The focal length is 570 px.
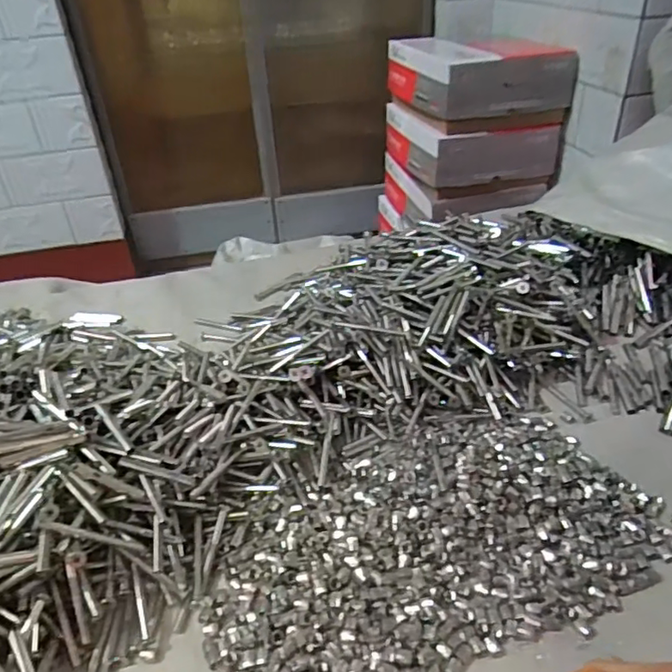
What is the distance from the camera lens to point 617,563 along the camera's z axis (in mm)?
446

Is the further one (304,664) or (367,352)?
(367,352)

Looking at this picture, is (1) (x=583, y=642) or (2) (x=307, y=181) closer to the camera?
(1) (x=583, y=642)

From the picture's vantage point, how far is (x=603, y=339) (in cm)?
67.5

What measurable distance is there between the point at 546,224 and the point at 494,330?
24.2 cm

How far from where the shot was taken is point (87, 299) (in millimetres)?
850

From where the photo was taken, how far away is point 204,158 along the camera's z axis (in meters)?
1.626

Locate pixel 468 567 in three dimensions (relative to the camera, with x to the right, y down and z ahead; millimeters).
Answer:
(106, 184, 456)

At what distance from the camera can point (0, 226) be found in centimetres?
149.7

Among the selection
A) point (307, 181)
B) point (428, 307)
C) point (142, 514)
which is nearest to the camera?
point (142, 514)

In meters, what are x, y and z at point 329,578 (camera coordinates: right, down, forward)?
(-0.005, 0.187, 0.443)

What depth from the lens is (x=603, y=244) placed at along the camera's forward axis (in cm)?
73.5

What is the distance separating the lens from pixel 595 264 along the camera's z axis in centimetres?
72.8

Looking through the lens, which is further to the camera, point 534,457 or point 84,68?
point 84,68

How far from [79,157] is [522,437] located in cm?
135.7

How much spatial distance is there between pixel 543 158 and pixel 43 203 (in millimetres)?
1246

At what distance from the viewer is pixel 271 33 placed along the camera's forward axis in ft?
4.877

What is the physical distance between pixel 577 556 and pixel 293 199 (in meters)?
1.433

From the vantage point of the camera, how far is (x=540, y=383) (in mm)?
628

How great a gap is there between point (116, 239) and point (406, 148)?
828 mm

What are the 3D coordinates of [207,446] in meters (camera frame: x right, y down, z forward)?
(-0.117, 0.101, 0.523)

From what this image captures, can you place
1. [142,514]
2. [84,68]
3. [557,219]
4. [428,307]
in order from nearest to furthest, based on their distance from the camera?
[142,514] → [428,307] → [557,219] → [84,68]

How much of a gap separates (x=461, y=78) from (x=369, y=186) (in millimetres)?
578
